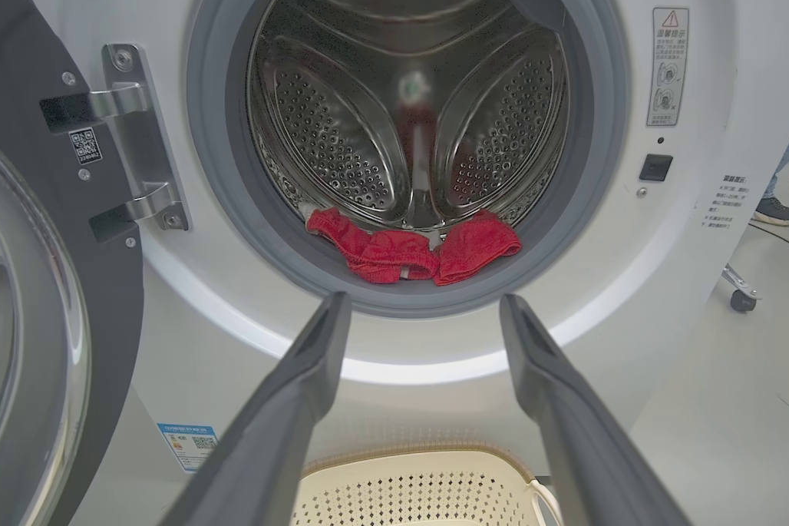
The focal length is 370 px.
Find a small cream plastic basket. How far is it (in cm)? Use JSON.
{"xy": [409, 484], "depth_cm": 43.4}
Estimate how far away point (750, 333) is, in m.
0.930
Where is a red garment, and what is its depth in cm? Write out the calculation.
Location: (480, 240)
Opposite edges: (440, 262), (508, 226)
Size in pixels = √((508 − 440)² + (262 − 226)²) = 77 px
Physical size ≈ 7.0 cm
Distance from the camera = focal length × physical size ÷ size in pixels = 370 × 7.0 ÷ 77 = 33.6 cm
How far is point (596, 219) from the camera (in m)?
0.304
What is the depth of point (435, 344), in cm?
37.4
